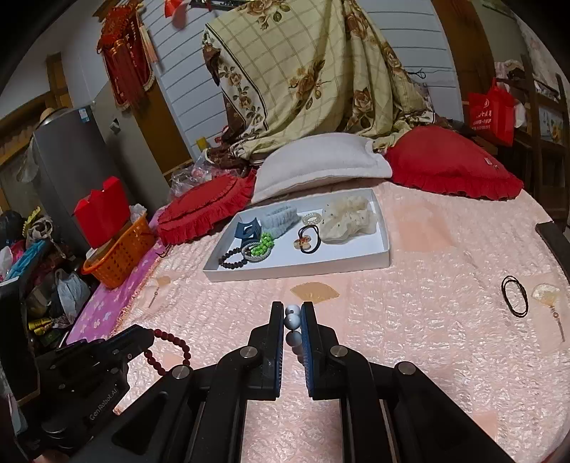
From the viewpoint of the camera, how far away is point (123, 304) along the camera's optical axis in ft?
1.54

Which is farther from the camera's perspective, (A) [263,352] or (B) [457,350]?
(B) [457,350]

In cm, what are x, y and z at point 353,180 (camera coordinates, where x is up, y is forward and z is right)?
(19.6, 55.1, 18.1)

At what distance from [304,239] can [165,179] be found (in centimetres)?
154.1

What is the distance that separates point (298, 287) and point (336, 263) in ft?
0.23

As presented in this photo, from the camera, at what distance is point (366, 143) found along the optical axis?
63.8cm

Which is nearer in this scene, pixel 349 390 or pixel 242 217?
pixel 349 390

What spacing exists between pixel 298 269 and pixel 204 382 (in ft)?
0.92

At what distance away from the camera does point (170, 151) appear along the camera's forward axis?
4.242 feet

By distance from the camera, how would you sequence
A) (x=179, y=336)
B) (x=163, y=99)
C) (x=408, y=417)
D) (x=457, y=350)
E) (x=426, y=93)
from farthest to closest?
(x=163, y=99), (x=426, y=93), (x=179, y=336), (x=457, y=350), (x=408, y=417)

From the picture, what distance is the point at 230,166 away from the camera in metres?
1.00

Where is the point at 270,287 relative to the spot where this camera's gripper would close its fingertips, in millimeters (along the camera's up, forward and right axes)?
(-20, 228, -27)

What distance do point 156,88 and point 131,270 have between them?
1264 millimetres

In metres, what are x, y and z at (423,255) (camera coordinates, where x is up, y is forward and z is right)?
(-0.004, 0.293, 0.211)

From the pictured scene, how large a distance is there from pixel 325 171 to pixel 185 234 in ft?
1.34

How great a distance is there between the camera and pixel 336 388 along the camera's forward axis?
64 millimetres

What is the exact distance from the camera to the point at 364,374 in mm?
65

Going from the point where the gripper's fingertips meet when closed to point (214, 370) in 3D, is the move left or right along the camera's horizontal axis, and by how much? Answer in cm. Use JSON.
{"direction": "left", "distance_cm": 2.7}

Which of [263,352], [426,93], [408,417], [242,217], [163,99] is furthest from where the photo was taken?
[163,99]

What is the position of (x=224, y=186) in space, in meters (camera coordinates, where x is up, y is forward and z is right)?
(0.197, 0.609, -0.185)

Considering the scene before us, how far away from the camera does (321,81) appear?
2.515 feet

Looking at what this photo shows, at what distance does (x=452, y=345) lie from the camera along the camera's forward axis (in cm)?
18.1

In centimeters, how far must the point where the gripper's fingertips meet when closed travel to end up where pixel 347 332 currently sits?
15.7

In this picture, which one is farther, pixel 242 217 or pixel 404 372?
pixel 242 217

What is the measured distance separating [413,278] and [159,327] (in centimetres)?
44.7

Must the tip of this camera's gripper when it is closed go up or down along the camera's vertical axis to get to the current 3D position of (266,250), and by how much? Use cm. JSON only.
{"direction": "up", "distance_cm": 4.1}

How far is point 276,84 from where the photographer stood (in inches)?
33.54
